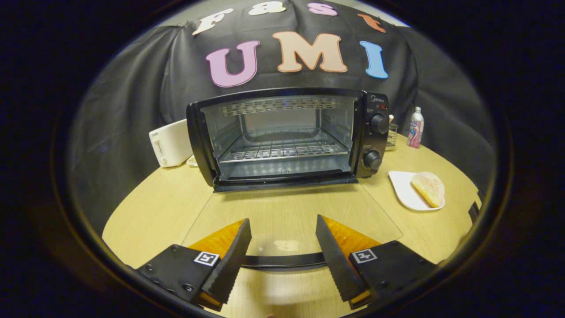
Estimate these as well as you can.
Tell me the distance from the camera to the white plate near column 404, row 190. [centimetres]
I'd say 21.9 cm.
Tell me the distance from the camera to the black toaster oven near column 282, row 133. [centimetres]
I'd say 44.0 cm.
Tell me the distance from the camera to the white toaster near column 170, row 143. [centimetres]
I'd say 36.1 cm.
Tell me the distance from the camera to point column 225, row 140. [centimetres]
I'd say 27.4 cm.
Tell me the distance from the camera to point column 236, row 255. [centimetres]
I'd say 8.5 cm.
